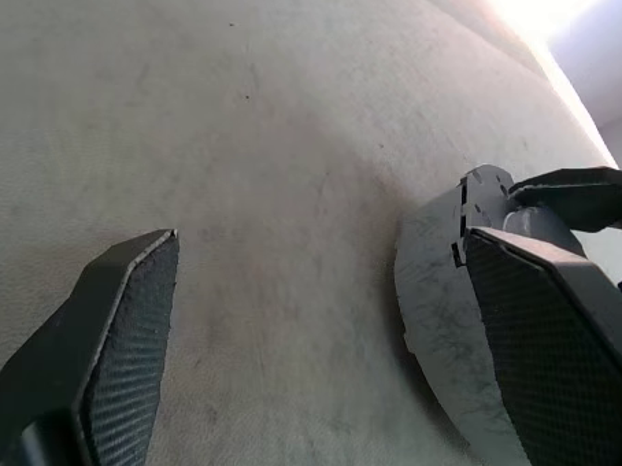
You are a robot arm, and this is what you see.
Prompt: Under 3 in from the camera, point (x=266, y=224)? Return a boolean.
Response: false

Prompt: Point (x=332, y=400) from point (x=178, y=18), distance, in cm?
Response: Approximately 11.4 cm.

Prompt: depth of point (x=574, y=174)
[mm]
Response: 203 mm, roughly.

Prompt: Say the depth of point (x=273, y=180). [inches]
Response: Looks like 5.9 in.

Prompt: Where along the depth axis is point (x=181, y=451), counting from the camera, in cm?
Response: 9.3 cm or so.

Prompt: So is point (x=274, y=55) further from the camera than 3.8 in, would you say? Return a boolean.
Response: true

